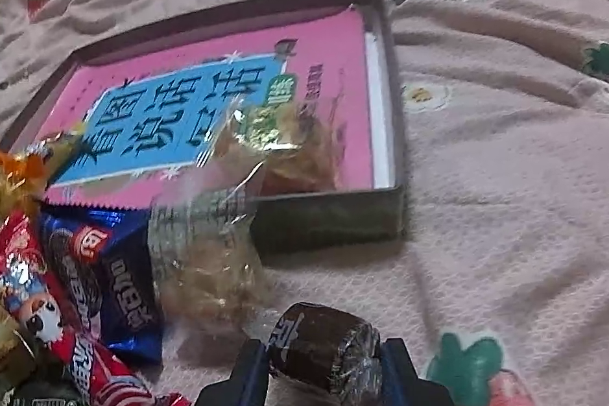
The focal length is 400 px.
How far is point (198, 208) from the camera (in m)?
0.135
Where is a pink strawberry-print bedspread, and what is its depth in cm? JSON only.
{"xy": [590, 216], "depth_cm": 14.4}
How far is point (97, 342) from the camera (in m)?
0.145
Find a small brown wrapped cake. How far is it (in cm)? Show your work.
Location: (314, 339)
Endpoints: (312, 390), (349, 313)
Size in the image = √((349 - 312)² + (390 - 313)²) = 85 px
Actual size ≈ 2.6 cm
Distance from the camera = focal length × actual size / size in the image = 400 × 2.6 / 85 = 12.2 cm
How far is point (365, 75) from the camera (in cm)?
23.7
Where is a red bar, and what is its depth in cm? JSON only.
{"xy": [71, 333], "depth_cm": 12.6}
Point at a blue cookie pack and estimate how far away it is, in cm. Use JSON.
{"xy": [117, 274], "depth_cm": 14.0}
